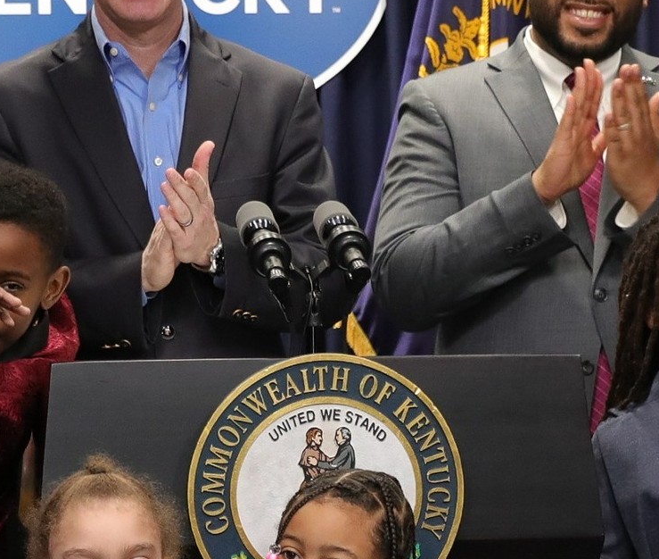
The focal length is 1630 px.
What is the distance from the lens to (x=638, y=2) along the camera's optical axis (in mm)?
3903

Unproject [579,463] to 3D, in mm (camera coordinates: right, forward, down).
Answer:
(409, 2696, 302)

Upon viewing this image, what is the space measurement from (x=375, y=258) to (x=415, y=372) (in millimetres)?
1047

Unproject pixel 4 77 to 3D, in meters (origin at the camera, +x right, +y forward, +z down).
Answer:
(-0.74, 3.68, -0.46)

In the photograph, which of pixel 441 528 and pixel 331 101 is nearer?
pixel 441 528

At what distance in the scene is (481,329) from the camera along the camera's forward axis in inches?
143

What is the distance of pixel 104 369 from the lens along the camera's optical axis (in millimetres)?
2628

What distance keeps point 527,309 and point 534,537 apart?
1012 mm

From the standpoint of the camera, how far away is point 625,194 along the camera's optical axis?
3511 millimetres

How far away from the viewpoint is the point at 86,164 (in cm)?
359

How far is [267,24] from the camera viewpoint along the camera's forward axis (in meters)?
5.43

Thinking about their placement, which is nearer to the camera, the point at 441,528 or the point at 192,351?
the point at 441,528

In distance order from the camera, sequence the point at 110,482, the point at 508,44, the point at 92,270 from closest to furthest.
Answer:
the point at 110,482 < the point at 92,270 < the point at 508,44

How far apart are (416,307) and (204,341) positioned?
19.2 inches

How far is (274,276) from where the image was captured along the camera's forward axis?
2.71 metres

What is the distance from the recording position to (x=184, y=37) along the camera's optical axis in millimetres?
3782

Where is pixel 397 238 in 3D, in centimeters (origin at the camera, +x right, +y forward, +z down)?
(15, 366, -9)

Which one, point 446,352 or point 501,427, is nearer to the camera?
point 501,427

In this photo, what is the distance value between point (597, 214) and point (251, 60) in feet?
2.88

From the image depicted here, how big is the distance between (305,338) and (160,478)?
0.51m

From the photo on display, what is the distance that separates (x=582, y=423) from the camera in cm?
273

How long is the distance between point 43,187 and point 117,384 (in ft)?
2.23

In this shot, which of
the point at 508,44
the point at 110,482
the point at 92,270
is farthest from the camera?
the point at 508,44
